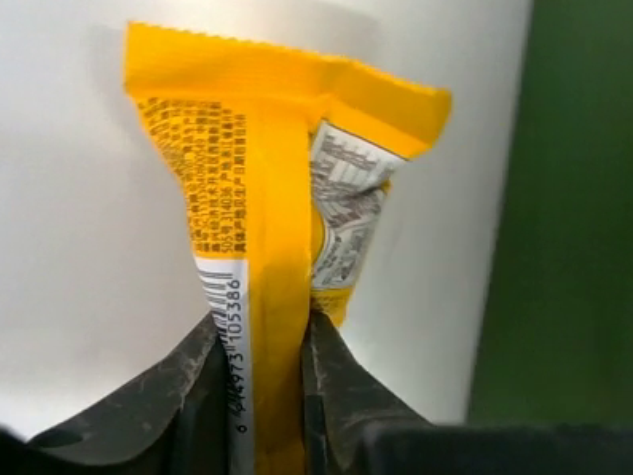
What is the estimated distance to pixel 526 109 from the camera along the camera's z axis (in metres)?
0.168

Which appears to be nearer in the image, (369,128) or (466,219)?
(369,128)

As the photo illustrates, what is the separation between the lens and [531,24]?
167 mm

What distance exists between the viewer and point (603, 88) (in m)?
0.140

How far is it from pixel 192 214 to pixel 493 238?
9.3 cm

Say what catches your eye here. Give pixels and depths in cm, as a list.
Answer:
- small yellow packet (270, 172): 12.0 cm

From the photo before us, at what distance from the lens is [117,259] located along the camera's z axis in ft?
0.493

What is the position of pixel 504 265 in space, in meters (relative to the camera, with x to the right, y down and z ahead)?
(0.052, 0.008, 0.174)

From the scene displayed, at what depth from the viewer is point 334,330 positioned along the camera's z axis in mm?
129

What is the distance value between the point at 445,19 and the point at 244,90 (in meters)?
0.068

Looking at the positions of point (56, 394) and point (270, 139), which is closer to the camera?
point (270, 139)

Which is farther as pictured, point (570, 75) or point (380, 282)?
point (380, 282)

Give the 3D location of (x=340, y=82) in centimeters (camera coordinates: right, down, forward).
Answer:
(0.5, -3.0, 12.2)

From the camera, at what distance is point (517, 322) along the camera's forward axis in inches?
6.58

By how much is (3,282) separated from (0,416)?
1.36 inches

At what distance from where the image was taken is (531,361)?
0.525ft

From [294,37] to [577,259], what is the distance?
0.084 meters

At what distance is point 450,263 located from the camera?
176 mm
